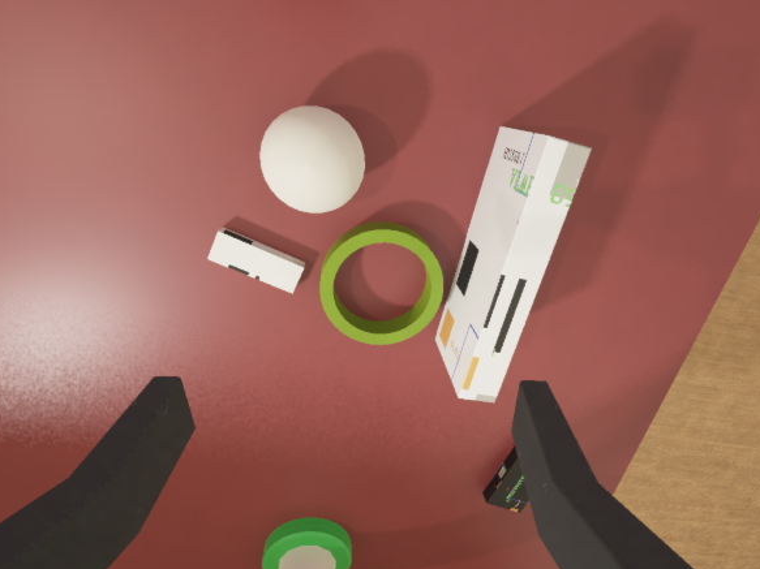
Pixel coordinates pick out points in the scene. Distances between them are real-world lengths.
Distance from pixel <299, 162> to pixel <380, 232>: 85 mm
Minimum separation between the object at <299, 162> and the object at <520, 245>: 93 mm
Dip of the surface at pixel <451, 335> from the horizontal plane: 90 degrees
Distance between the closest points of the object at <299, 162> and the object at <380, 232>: 27 mm
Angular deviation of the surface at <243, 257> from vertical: 90 degrees
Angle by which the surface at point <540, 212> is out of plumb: 90 degrees
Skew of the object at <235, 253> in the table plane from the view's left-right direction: 26 degrees
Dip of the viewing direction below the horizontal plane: 68 degrees
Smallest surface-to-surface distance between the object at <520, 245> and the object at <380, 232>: 12 mm
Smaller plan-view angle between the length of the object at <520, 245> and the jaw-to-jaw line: 77 degrees
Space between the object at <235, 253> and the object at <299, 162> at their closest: 47 mm
